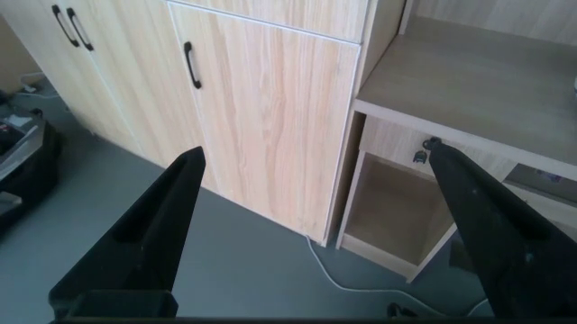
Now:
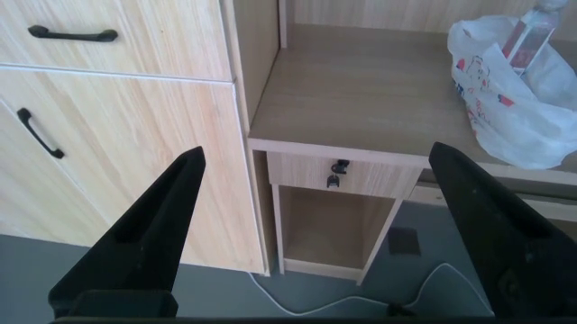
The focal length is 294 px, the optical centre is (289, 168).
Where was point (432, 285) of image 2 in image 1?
[487, 309]
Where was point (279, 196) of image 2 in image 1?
[362, 165]
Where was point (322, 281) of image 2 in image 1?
[373, 267]
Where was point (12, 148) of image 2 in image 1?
[165, 75]
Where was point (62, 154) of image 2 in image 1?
[200, 85]
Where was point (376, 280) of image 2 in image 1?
[427, 284]
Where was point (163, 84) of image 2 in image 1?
[302, 37]
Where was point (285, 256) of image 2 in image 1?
[345, 232]
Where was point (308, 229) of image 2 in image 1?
[373, 215]
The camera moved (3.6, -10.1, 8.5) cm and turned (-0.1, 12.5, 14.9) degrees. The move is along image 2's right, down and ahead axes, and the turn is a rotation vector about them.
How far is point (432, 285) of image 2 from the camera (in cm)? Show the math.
Same point in image 1: (487, 309)
Lens distortion: small
Corrected for the turn = (487, 309) rotated by (0.1, -12.5, -14.9) degrees = (430, 250)
Disparity in y = 250 - 285 = -35 px
Pixels from centre = 250 - 168 = 82 px
Depth = (focal length · move down - pixels from centre · move ahead) / disparity = (294 · (-10.1) - 82 · 8.5) / (-35) = (-2969.4 - 697) / (-35) = -3666.4 / (-35) = 104.8 cm
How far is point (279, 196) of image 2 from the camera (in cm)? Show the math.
Same point in image 1: (362, 165)
Lens distortion: small
Corrected for the turn = (362, 165) rotated by (0.1, -12.5, -14.9) degrees = (294, 155)
Disparity in y = 155 - 196 = -41 px
Pixels from centre = 155 - 168 = -13 px
Depth = (focal length · move down - pixels from centre · move ahead) / disparity = (294 · (-10.1) - (-13) · 8.5) / (-41) = (-2969.4 - (-110.5)) / (-41) = -2858.9 / (-41) = 69.7 cm
